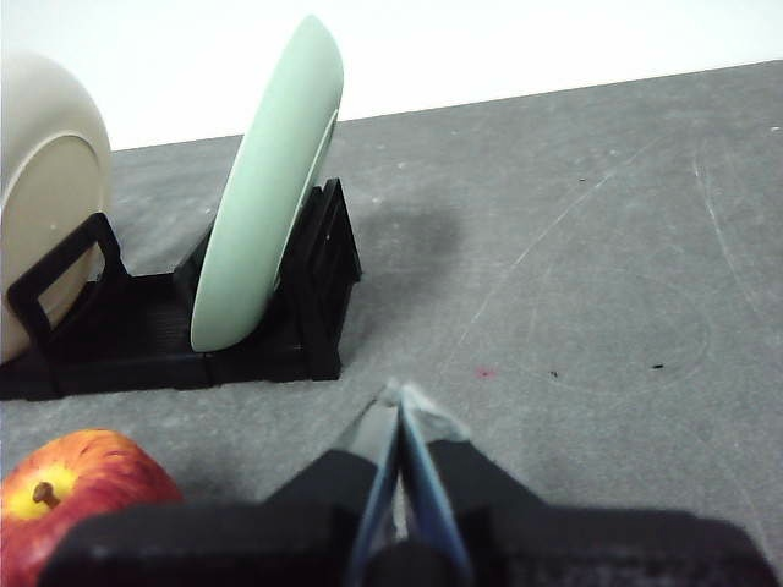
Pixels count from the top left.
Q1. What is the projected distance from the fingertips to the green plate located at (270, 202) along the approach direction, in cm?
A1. 12.1

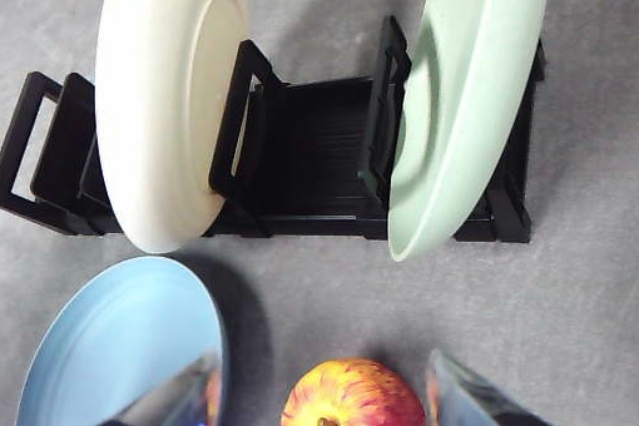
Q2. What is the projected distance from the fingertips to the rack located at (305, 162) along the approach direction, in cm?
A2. 29.0

